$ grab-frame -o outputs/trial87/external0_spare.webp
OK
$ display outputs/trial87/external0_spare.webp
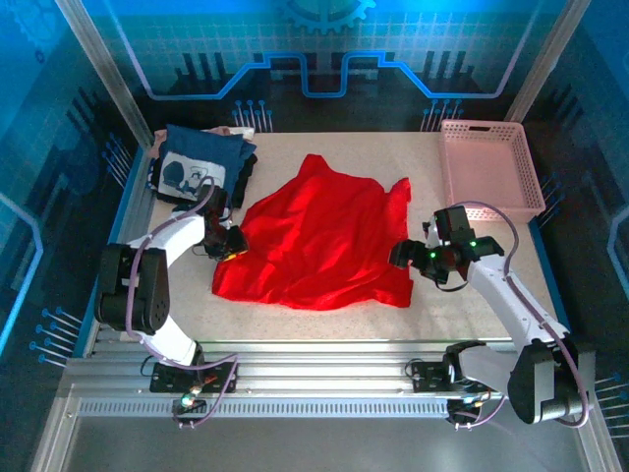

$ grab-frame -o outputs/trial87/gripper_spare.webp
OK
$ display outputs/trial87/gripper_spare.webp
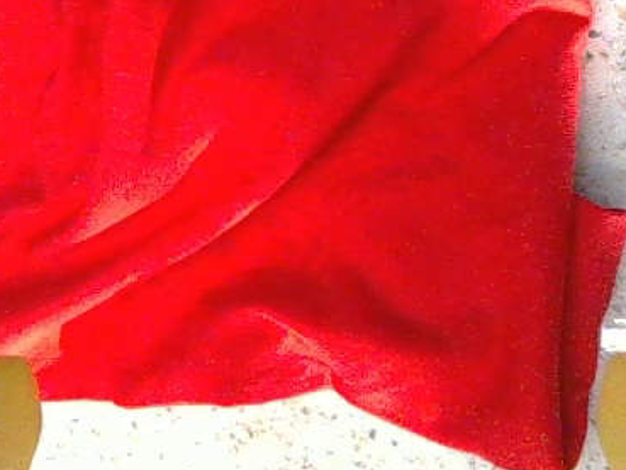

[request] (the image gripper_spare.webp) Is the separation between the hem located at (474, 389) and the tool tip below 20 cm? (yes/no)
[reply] Yes.
